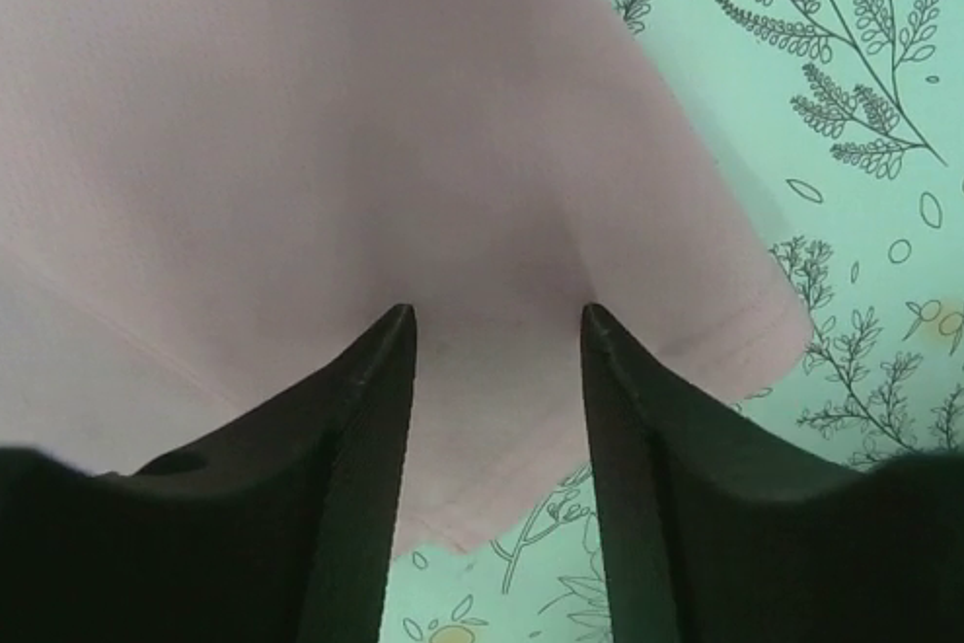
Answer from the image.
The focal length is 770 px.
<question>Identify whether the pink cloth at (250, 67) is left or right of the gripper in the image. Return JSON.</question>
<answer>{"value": "left"}</answer>
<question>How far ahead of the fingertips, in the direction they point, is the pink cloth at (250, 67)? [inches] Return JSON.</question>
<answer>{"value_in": 0.7}</answer>
